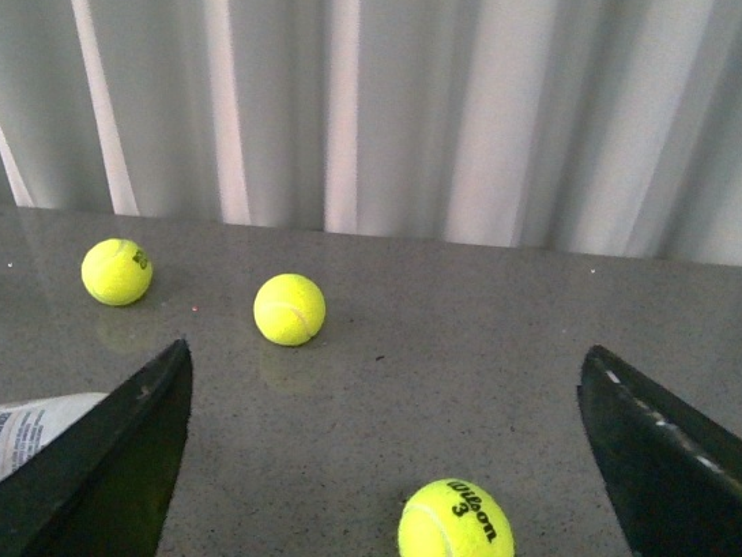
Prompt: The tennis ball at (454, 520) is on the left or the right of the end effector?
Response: The side of the gripper that the tennis ball at (454, 520) is on is the right.

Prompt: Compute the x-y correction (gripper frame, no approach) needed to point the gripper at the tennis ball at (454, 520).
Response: In the end effector's frame, pointing the fingers straight at the tennis ball at (454, 520) calls for a shift of 60 mm to the right and 220 mm down.

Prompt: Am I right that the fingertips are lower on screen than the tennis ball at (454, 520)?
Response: No.

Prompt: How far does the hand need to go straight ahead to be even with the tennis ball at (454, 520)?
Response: In the pointing direction, the distance still to close between the jaws and the tennis ball at (454, 520) is 107 mm.

